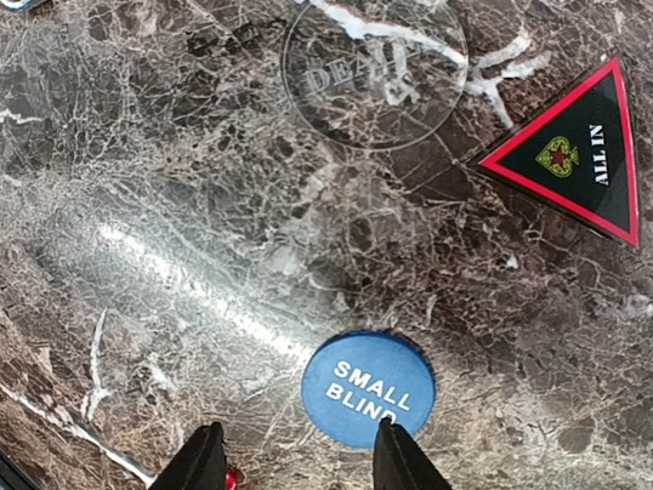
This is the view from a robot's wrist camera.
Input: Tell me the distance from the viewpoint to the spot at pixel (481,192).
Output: 12.8 cm
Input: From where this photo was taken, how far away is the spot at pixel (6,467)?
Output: 22.0 cm
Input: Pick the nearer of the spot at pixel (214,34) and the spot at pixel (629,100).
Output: the spot at pixel (629,100)
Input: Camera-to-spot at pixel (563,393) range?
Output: 13.2 cm
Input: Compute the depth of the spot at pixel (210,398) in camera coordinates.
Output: 16.2 cm
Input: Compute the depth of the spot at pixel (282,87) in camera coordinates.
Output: 13.6 cm
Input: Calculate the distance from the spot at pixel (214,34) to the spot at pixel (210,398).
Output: 14.5 cm
